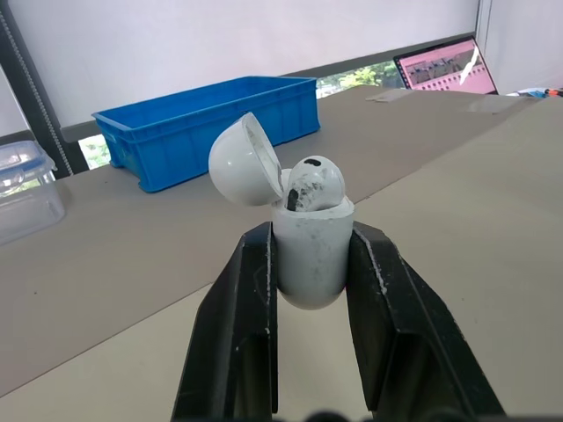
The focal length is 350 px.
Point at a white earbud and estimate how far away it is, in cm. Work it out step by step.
Position in the image: (315, 185)
Opposite edges: (288, 183), (344, 183)
Apparent size = 344 − 288 = 56 px
Physical size ≈ 1.3 cm
Depth = focal length × physical size / apparent size = 350 × 1.3 / 56 = 8.1 cm
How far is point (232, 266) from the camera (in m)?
0.073
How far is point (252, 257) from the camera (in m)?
0.073
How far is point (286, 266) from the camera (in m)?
0.082
